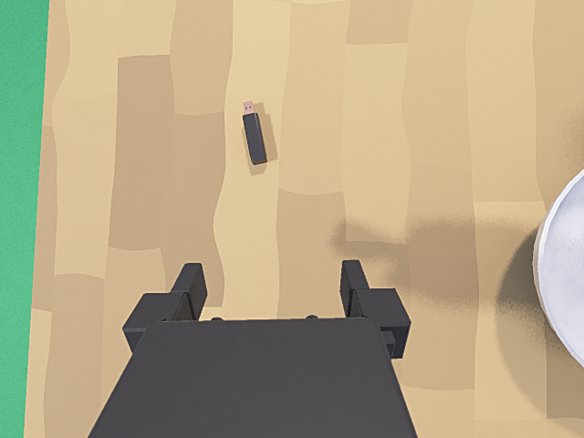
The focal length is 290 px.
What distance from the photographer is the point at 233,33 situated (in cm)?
26.3

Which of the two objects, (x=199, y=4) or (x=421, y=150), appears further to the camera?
(x=199, y=4)

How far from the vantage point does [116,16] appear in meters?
0.273

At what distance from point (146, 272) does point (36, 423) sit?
17.1 cm

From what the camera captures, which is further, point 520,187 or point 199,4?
point 199,4

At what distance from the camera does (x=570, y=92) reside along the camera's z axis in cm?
23.8

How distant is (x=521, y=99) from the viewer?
241mm

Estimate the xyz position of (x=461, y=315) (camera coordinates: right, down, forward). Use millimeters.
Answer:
(139, 79, 238)

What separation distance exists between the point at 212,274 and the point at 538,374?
27.9cm

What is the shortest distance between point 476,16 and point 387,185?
16.3 centimetres

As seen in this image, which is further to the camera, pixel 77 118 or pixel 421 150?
pixel 77 118

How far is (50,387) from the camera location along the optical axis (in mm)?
263

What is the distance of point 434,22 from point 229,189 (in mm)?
229

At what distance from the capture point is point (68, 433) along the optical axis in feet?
0.852

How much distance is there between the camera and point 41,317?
10.48 inches

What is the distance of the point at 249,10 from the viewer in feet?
0.862

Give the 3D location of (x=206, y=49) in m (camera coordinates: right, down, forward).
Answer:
(-0.078, -0.155, 0.264)
